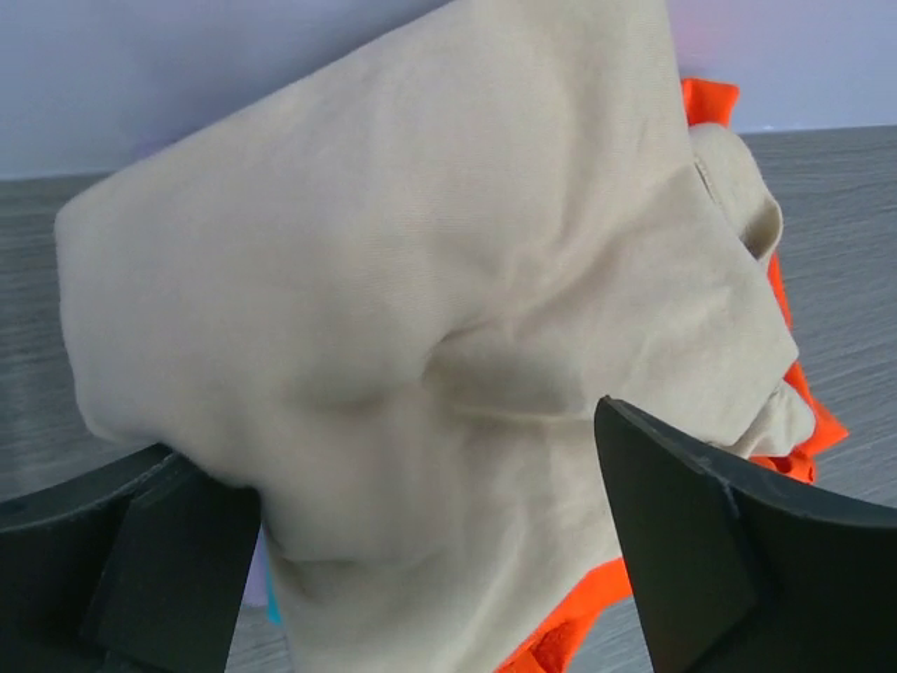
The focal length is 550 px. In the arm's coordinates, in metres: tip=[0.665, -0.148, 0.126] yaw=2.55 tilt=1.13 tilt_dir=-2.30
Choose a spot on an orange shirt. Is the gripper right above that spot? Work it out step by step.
Orange shirt: pixel (550, 651)
Spot straight below the gripper: (437, 406)
Gap right in the image: about 0.062 m
Gap up in the image: about -0.086 m
Image right, in the arm's axes = (cos(yaw), sin(yaw)) = (cos(2.55), sin(2.55)) = (-0.830, 0.558)
Image up, in the arm's axes = (-sin(yaw), cos(yaw)) = (-0.558, -0.830)
Move = gap right * image right + gap up * image up = 0.062 * (-0.830, 0.558) + (-0.086) * (-0.558, -0.830) = (-0.003, 0.106) m
Goal = tip + move = (0.665, -0.148) + (-0.003, 0.106) = (0.662, -0.042) m
Distance to move = sqrt((-0.003)^2 + 0.106^2) = 0.106 m
Lined up (within 0.02 m)? 0.106 >= 0.02, so no
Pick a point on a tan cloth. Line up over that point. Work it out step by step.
Tan cloth: pixel (372, 295)
Spot straight below the gripper: (437, 406)
Gap right in the image: about -0.023 m
Gap up in the image: about 0.022 m
Image right, in the arm's axes = (cos(yaw), sin(yaw)) = (cos(2.55), sin(2.55)) = (-0.830, 0.558)
Image up, in the arm's axes = (-sin(yaw), cos(yaw)) = (-0.558, -0.830)
Move = gap right * image right + gap up * image up = -0.023 * (-0.830, 0.558) + 0.022 * (-0.558, -0.830) = (0.007, -0.031) m
Goal = tip + move = (0.665, -0.148) + (0.007, -0.031) = (0.672, -0.179) m
Distance to move = sqrt(0.007^2 + (-0.031)^2) = 0.032 m
Lined up before the move (within 0.02 m)? 0.032 >= 0.02, so no
